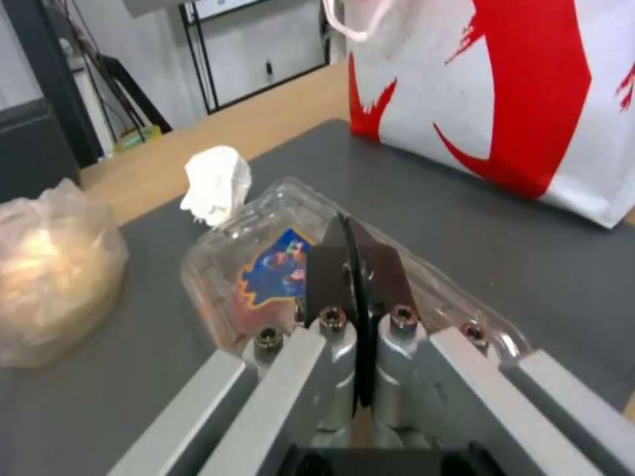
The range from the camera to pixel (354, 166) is 36.8 centimeters.
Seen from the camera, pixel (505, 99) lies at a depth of 22.5 centimeters.
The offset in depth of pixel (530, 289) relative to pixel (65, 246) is -3.3 centimeters.
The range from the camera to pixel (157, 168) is 49.0 centimeters.
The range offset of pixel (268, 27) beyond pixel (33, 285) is 297.2 centimeters.
